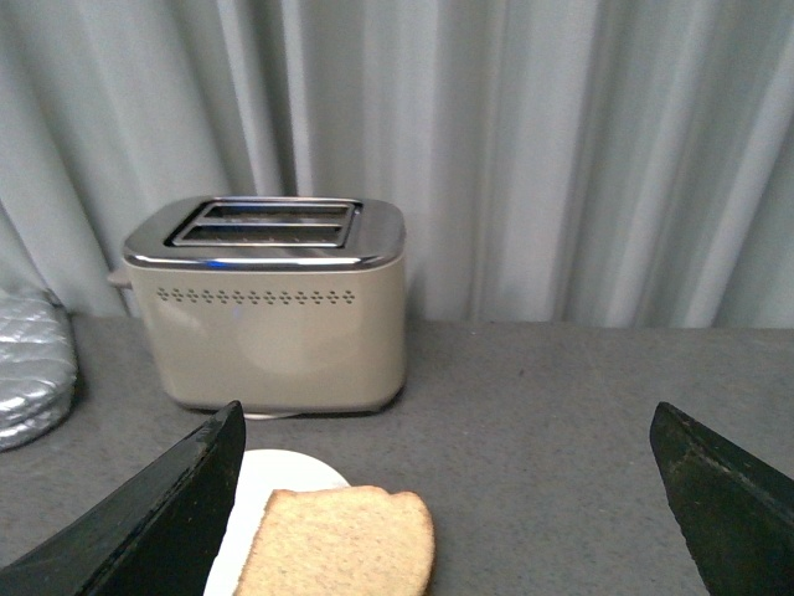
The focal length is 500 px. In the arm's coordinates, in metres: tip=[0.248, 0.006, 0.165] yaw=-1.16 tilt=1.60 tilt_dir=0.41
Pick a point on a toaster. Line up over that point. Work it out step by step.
Toaster: pixel (271, 297)
Going straight down, the gripper lands: below the image
Offset right in the image ≈ -0.117 m
Offset up in the image ≈ 0.292 m
Image right, in the arm's axes = (cos(yaw), sin(yaw)) = (cos(-1.16), sin(-1.16)) = (0.399, -0.917)
Image up, in the arm's axes = (-sin(yaw), cos(yaw)) = (0.917, 0.399)
Move = offset right × image right + offset up × image up = -0.117 × (0.399, -0.917) + 0.292 × (0.917, 0.399) = (0.221, 0.224) m
Target = tip + move = (0.248, 0.006) + (0.221, 0.224) = (0.469, 0.230) m
Distance to move = √(0.221² + 0.224²) = 0.315 m
Lined up before moving (within 0.02 m)? 0.315 ≥ 0.02, so no
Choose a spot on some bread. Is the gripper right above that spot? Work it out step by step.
Bread: pixel (360, 540)
Going straight down, the gripper lands: below the image
Offset right in the image ≈ -0.040 m
Offset up in the image ≈ 0.152 m
Image right, in the arm's axes = (cos(yaw), sin(yaw)) = (cos(-1.16), sin(-1.16)) = (0.399, -0.917)
Image up, in the arm's axes = (-sin(yaw), cos(yaw)) = (0.917, 0.399)
Move = offset right × image right + offset up × image up = -0.040 × (0.399, -0.917) + 0.152 × (0.917, 0.399) = (0.123, 0.097) m
Target = tip + move = (0.248, 0.006) + (0.123, 0.097) = (0.371, 0.103) m
Distance to move = √(0.123² + 0.097²) = 0.157 m
Lined up (within 0.02 m)? 0.157 ≥ 0.02, so no
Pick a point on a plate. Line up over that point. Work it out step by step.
Plate: pixel (268, 471)
Going straight down, the gripper lands: below the image
Offset right in the image ≈ -0.126 m
Offset up in the image ≈ 0.234 m
Image right, in the arm's axes = (cos(yaw), sin(yaw)) = (cos(-1.16), sin(-1.16)) = (0.399, -0.917)
Image up, in the arm's axes = (-sin(yaw), cos(yaw)) = (0.917, 0.399)
Move = offset right × image right + offset up × image up = -0.126 × (0.399, -0.917) + 0.234 × (0.917, 0.399) = (0.164, 0.209) m
Target = tip + move = (0.248, 0.006) + (0.164, 0.209) = (0.412, 0.215) m
Distance to move = √(0.164² + 0.209²) = 0.266 m
Lined up before moving (within 0.02 m)? 0.266 ≥ 0.02, so no
